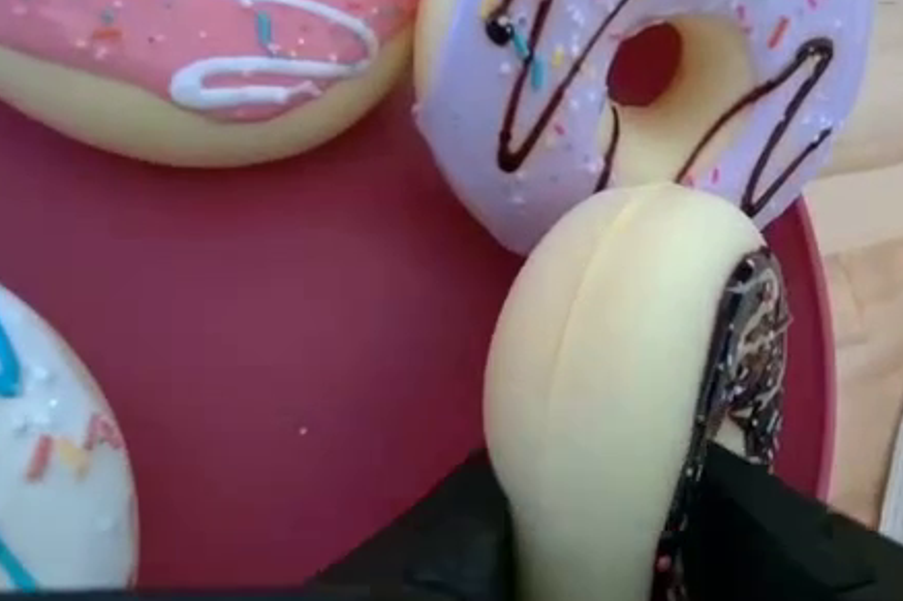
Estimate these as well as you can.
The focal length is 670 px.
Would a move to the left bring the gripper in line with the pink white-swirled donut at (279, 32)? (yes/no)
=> yes
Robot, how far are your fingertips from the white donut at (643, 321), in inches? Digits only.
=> 1.6
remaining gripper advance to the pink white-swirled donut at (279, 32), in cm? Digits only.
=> 1.0
